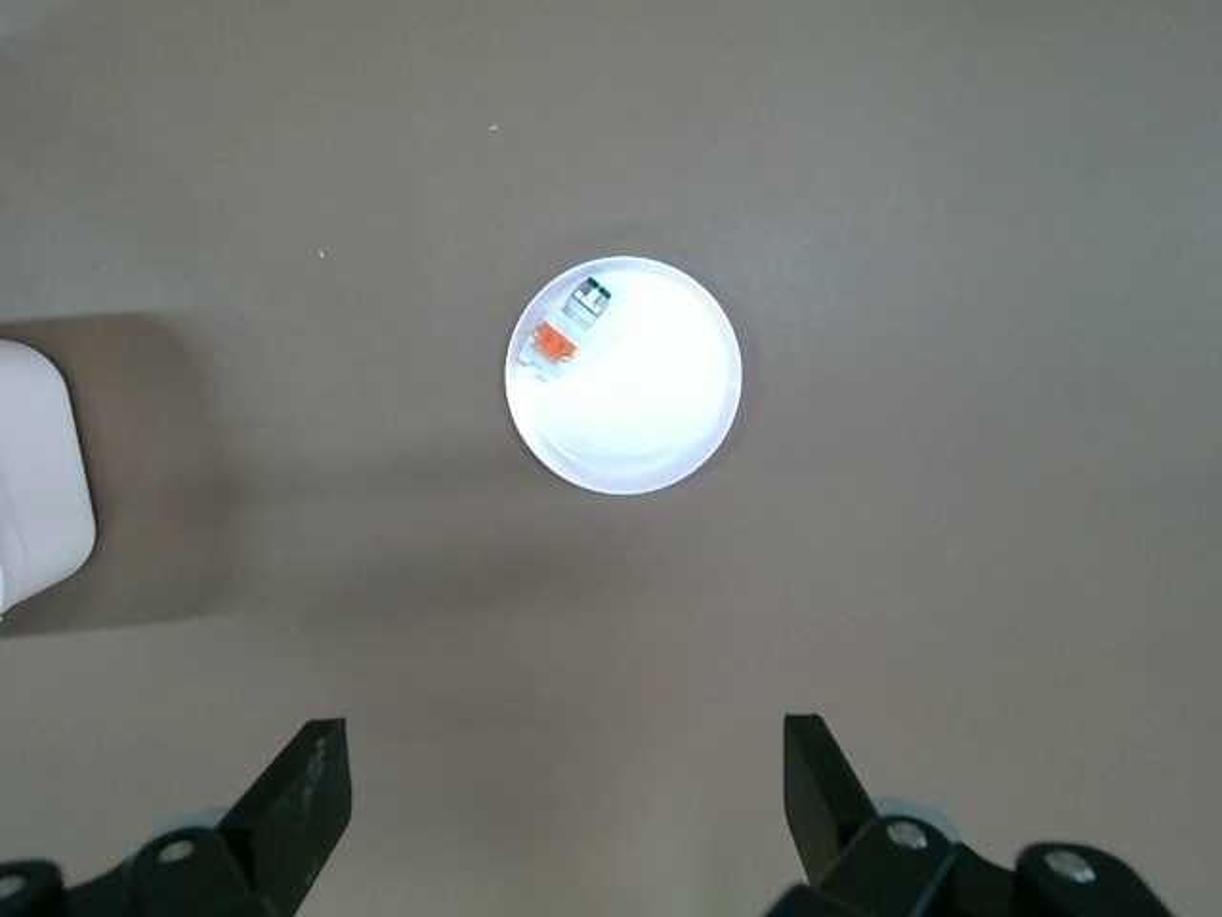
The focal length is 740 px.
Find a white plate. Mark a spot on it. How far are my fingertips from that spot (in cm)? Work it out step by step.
Where the fingertips would meet: pixel (566, 730), depth ≈ 16.4 cm
White plate: pixel (638, 411), depth ≈ 59.6 cm
Ahead = object depth − fingertip depth = 59.6 − 16.4 = 43.2 cm
Right of the fingertips ≈ 2.9 cm
Down from the fingertips ≈ -10.0 cm
Straight-line distance = √(ahead² + right² + down²) = √(43.2² + 2.9² + (-10.0)²) = 44.4 cm
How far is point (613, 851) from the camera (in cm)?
65.2
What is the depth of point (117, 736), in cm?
63.7
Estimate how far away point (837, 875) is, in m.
0.095
